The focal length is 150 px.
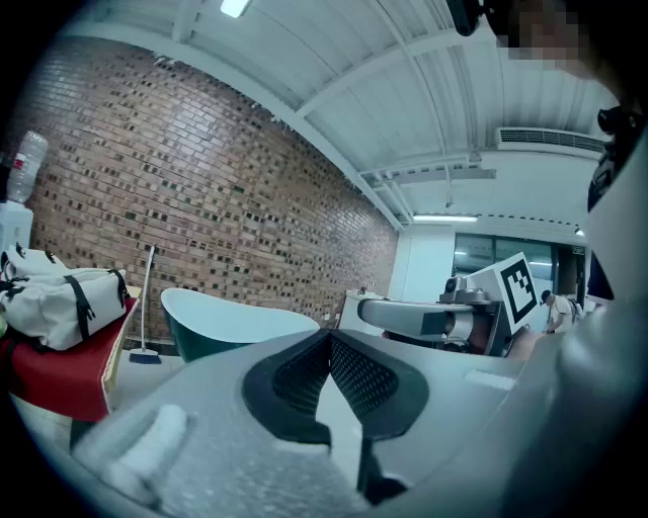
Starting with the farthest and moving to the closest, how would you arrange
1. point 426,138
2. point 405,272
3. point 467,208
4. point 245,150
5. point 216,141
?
1. point 405,272
2. point 467,208
3. point 426,138
4. point 245,150
5. point 216,141

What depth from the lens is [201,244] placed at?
1.012 m

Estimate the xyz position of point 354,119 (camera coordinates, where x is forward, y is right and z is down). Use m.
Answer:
(1.462, 0.335, -1.610)

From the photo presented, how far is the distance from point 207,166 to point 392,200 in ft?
10.158

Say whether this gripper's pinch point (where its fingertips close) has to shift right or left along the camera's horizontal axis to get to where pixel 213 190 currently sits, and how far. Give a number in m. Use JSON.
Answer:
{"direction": "left", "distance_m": 0.923}

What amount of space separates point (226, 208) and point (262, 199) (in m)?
0.346

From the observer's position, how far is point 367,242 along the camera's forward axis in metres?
2.709

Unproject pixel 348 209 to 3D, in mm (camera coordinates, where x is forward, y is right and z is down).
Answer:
(2231, 331, -672)

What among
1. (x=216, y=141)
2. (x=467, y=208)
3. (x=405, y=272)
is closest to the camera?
(x=216, y=141)

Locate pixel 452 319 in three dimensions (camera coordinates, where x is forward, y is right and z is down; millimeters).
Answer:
(100, 103, 54)

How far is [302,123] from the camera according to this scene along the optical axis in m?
1.466

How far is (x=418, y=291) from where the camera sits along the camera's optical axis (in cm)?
317.5

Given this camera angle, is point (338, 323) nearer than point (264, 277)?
No

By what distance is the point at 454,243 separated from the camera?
113.26 inches

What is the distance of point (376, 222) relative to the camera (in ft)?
9.398

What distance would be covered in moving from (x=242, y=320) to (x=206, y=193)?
3.324 feet

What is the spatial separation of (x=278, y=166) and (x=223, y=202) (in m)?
0.667

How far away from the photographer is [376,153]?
1.901 m

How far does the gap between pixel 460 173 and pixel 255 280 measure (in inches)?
115.14

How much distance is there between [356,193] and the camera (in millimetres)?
2334

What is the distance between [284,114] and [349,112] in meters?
0.743

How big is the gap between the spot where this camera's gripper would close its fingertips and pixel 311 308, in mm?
1942

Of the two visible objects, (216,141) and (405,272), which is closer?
(216,141)

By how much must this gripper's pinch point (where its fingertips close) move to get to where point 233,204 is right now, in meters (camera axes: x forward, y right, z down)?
(1.042, -0.802, -0.477)

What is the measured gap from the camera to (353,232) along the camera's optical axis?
2.386 meters

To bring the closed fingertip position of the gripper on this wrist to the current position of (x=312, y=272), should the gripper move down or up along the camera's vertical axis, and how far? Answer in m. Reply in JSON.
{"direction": "down", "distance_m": 0.171}

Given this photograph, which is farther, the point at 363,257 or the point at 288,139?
the point at 363,257
